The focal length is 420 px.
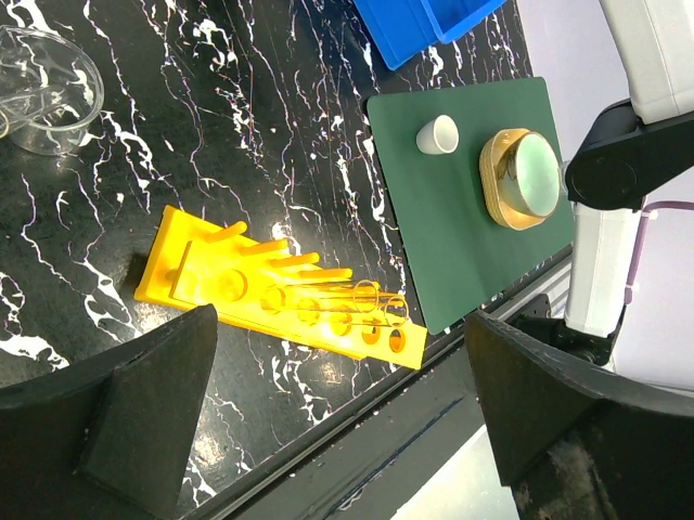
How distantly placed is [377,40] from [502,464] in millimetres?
485

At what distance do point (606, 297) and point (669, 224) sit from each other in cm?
38.1

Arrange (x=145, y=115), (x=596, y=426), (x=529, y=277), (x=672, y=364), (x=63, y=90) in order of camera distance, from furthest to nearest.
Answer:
(x=672, y=364) > (x=529, y=277) > (x=145, y=115) > (x=63, y=90) > (x=596, y=426)

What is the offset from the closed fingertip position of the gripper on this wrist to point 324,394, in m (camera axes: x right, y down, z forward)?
(-0.022, 0.114, 0.281)

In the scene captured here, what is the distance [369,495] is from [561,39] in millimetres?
778

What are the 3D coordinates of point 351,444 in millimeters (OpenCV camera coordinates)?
(4, 191, 445)

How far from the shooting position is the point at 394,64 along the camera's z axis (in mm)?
497

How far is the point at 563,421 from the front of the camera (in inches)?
3.34

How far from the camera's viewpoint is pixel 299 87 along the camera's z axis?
0.431m

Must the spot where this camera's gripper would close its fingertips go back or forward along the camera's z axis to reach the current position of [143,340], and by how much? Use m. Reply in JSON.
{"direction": "back", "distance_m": 0.043}

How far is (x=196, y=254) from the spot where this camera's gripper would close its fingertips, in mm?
153

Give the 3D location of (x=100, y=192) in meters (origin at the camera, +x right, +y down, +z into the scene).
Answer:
(-0.187, -0.054, 0.315)

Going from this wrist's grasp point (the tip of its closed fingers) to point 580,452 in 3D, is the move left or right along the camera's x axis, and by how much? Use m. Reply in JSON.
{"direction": "right", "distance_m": 0.046}

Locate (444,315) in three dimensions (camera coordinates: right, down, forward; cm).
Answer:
(12.3, 6.7, 54.5)

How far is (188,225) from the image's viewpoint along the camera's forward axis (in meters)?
0.339

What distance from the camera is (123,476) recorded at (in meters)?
0.085

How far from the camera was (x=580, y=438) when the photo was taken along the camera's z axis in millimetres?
79

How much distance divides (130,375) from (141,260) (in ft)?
0.891

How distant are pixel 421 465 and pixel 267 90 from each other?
1.484 feet

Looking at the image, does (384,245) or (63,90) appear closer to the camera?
(63,90)

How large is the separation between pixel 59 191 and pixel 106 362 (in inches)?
10.61

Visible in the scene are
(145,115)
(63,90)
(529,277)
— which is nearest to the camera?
(63,90)

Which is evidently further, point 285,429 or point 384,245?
point 384,245

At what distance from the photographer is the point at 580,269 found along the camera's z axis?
1.512ft

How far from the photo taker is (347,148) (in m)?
0.465

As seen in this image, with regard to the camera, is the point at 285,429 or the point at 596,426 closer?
the point at 596,426

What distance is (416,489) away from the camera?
49.6 centimetres
